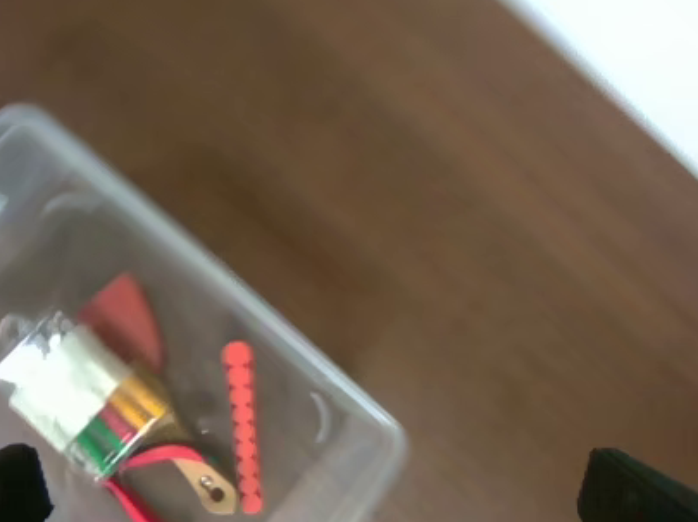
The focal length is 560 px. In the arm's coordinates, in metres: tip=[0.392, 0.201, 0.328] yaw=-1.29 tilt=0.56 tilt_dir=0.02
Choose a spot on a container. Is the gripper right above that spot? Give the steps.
Container: pixel (19, 224)
Spot straight below the gripper: (239, 362)
Error right in the image ≈ -0.163 m
Error up in the image ≈ 0.101 m
Image right, in the arm's axes = (cos(yaw), sin(yaw)) = (cos(-1.29), sin(-1.29)) = (0.277, -0.961)
Image up, in the arm's axes = (-sin(yaw), cos(yaw)) = (0.961, 0.277)
Move = error right · image right + error up · image up = -0.163 · (0.277, -0.961) + 0.101 · (0.961, 0.277) = (0.052, 0.185) m
Goal = tip + move = (0.392, 0.201) + (0.052, 0.185) = (0.444, 0.386) m
Length of the move = √(0.052² + 0.185²) = 0.192 m
Lined up (within 0.02 m)? 0.192 ≥ 0.02, so no
